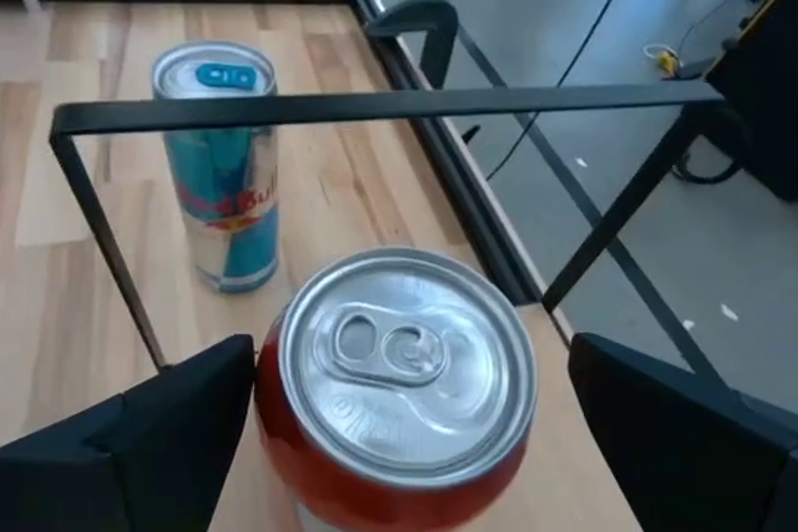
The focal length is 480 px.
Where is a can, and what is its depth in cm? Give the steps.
Position in the image: (398, 382)
Edges: (256, 390), (535, 390)
Apparent size = 535 - 256 = 279 px
Real size ≈ 6.0 cm
Depth = focal length · real size / apparent size = 480 · 6.0 / 279 = 10.3 cm
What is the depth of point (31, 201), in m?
0.312
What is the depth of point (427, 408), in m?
0.096
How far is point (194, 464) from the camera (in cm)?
7.8
